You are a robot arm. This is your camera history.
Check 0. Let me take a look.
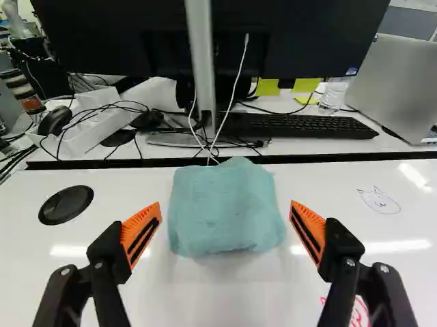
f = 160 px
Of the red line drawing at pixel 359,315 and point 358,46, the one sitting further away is point 358,46.
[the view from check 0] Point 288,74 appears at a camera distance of 40.9 centimetres.
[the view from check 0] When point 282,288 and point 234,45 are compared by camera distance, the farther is point 234,45.
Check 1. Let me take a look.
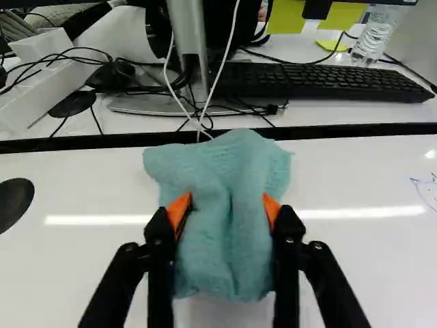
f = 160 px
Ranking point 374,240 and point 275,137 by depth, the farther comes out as point 275,137.
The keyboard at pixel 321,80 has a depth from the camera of 30.9 centimetres.
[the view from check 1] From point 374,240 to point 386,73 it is 39.3 centimetres.
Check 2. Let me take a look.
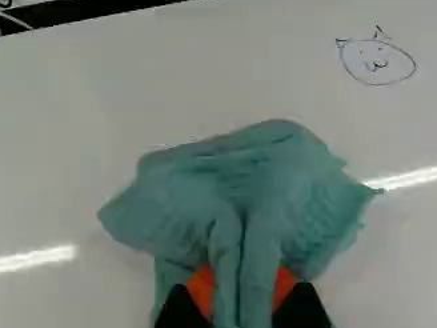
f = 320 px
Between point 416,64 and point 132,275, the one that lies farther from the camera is point 416,64.
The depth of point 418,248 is 20.2 centimetres.
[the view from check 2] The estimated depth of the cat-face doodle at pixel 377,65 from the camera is 28.8 centimetres.
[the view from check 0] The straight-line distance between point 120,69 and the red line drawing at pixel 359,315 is 62.1 centimetres.
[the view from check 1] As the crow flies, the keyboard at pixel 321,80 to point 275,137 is 15.0 centimetres.
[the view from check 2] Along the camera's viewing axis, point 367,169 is 23.7 centimetres out.
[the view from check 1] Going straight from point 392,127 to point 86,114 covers 56.5 centimetres.
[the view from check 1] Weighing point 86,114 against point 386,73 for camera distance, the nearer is point 86,114.
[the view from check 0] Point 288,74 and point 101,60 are 45.1 centimetres apart.
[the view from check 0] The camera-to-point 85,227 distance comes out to 26.6 centimetres.
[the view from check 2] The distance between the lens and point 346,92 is 27.5 centimetres.
